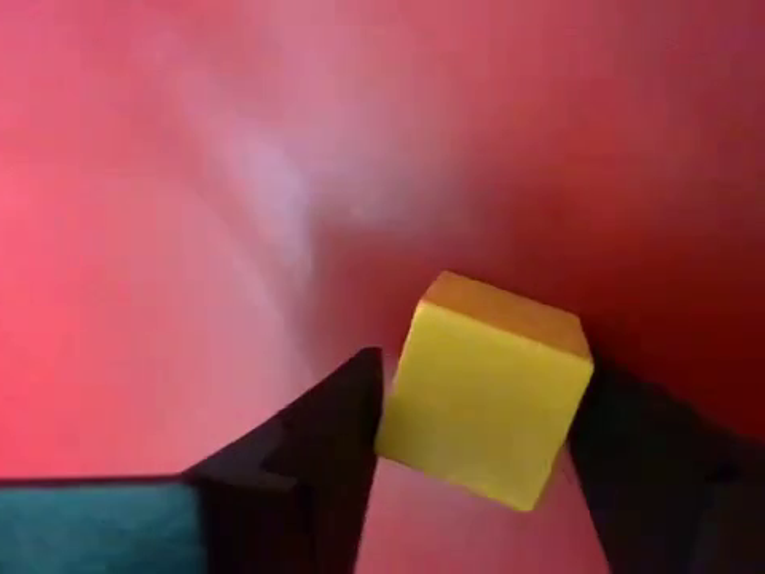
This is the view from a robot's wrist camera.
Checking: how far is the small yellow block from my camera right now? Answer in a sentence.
The depth of the small yellow block is 87 millimetres.
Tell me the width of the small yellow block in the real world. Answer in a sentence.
For the small yellow block, the width is 30 millimetres.
